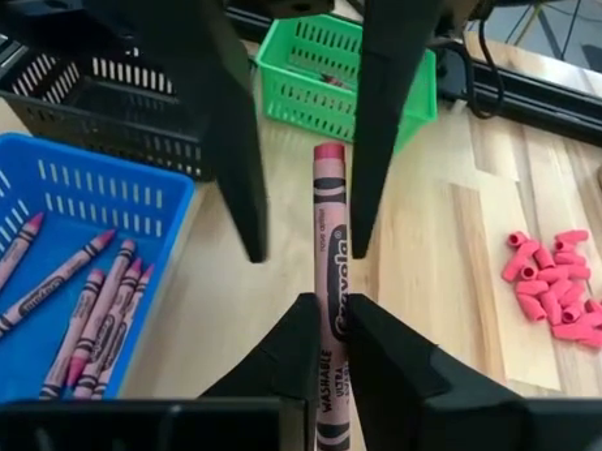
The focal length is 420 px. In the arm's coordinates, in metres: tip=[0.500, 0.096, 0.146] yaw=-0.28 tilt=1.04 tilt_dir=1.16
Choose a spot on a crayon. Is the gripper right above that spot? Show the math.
Crayon: pixel (331, 282)
Going straight down, the gripper lands at: (339, 309)
Gap right in the image ≈ -0.004 m
Gap up in the image ≈ 0.003 m
Image right, in the arm's axes = (cos(yaw), sin(yaw)) = (cos(-0.28), sin(-0.28)) = (0.961, -0.276)
Image up, in the arm's axes = (-sin(yaw), cos(yaw)) = (0.276, 0.961)
Move = gap right * image right + gap up * image up = -0.004 * (0.961, -0.276) + 0.003 * (0.276, 0.961) = (-0.003, 0.004) m
Target = tip + move = (0.500, 0.096) + (-0.003, 0.004) = (0.497, 0.100) m
Length of the move = sqrt((-0.003)^2 + 0.004^2) = 0.005 m
Lined up (within 0.02 m)? 0.005 < 0.02, so yes
